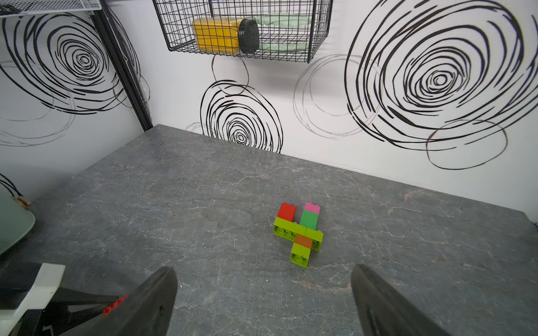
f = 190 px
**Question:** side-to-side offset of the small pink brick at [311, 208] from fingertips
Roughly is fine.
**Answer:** right: 10 cm

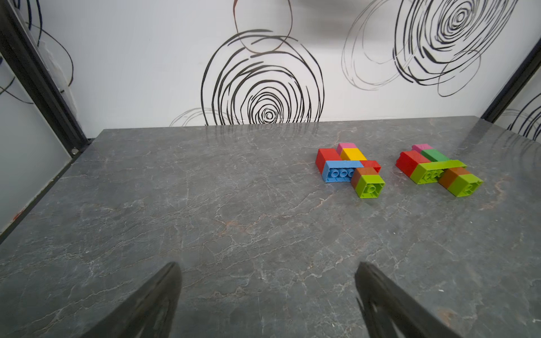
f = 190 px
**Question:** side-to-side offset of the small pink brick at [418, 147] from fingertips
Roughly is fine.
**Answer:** right: 31 cm

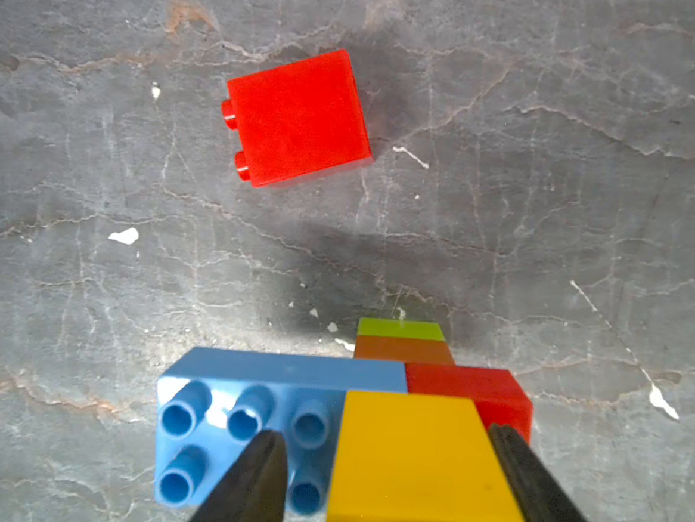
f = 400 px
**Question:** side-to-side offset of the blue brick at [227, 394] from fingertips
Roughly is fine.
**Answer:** left: 4 cm

